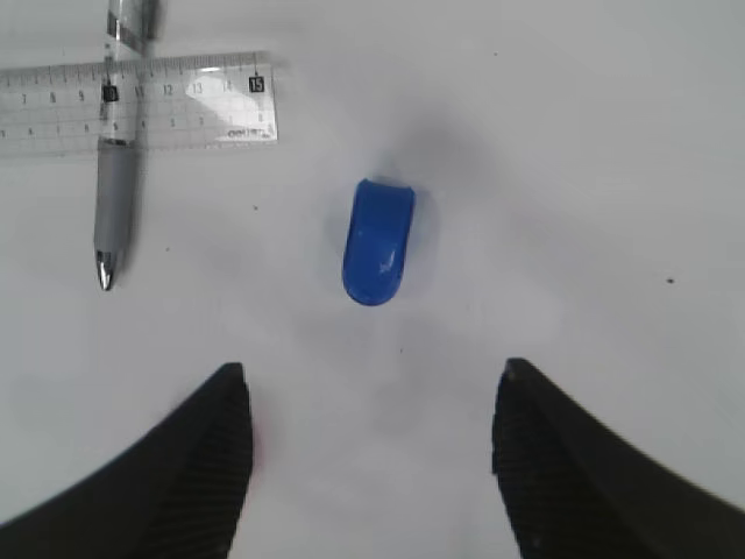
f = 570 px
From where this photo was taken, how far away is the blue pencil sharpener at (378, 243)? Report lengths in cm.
about 17.7 centimeters

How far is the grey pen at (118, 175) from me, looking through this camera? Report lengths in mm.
about 201 millimeters

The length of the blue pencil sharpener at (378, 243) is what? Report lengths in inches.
about 1.6 inches

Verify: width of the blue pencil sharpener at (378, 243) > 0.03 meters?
no

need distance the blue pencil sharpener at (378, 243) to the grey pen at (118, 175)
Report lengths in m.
about 0.098 meters

